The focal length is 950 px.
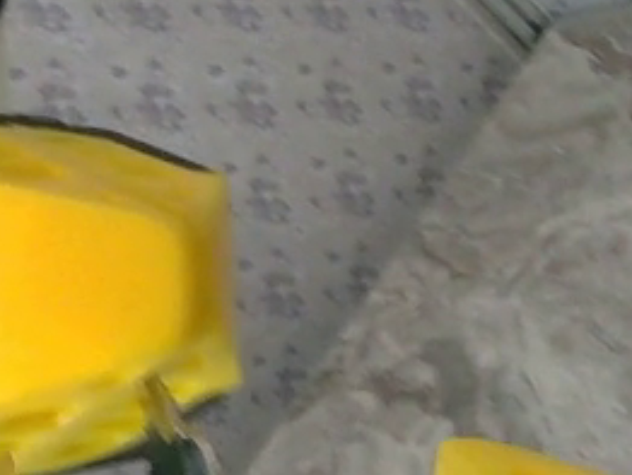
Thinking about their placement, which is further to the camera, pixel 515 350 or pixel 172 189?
pixel 515 350

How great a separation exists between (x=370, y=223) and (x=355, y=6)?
0.670 feet

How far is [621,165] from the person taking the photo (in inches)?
26.24

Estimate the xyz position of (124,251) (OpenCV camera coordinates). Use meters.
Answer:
(-0.023, 0.002, 0.110)

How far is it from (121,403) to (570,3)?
0.841 m

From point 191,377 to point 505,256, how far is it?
59.3cm

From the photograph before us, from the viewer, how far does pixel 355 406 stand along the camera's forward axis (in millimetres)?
721

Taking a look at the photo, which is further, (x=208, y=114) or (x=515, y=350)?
(x=208, y=114)

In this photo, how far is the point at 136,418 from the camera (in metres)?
0.135

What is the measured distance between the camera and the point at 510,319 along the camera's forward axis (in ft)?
2.136

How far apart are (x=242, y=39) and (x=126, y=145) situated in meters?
0.698

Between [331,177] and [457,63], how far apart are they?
0.574 feet

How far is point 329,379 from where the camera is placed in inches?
30.43

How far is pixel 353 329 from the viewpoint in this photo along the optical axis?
0.795 metres

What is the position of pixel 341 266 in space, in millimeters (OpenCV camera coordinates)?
(22, 25, 888)

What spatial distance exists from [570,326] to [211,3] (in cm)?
41.7

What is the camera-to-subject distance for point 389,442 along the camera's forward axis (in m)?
0.663

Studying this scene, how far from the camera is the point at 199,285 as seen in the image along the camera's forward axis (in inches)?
4.42

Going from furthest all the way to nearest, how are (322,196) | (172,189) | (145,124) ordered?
(322,196) > (145,124) > (172,189)

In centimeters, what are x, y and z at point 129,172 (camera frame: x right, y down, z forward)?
(-2.7, -0.9, 13.2)

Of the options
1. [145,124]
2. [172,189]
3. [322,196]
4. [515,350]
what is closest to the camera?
[172,189]

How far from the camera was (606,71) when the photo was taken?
757 mm
